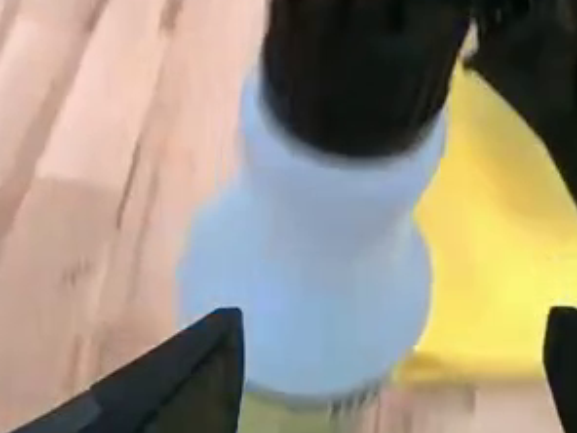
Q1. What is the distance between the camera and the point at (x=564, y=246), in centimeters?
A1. It's 32.5 centimeters away.

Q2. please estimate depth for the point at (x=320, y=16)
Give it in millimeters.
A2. Estimated at 95 millimeters.

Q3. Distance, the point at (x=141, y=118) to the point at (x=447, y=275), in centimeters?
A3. Close to 18.2 centimeters.

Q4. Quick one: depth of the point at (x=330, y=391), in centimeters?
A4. Roughly 16.7 centimeters from the viewpoint.

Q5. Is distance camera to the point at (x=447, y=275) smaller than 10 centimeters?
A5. no

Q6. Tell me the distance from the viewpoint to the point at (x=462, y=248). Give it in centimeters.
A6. 31.8 centimeters.

